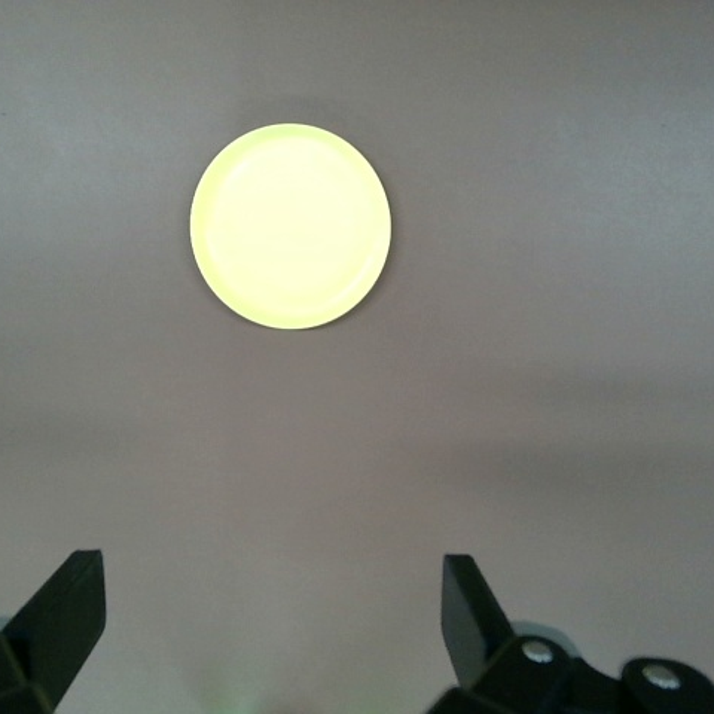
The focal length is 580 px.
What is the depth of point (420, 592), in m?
0.61
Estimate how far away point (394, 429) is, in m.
0.58
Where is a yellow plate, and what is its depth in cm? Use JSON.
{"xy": [289, 207], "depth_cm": 54.0}
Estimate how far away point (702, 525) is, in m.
0.58
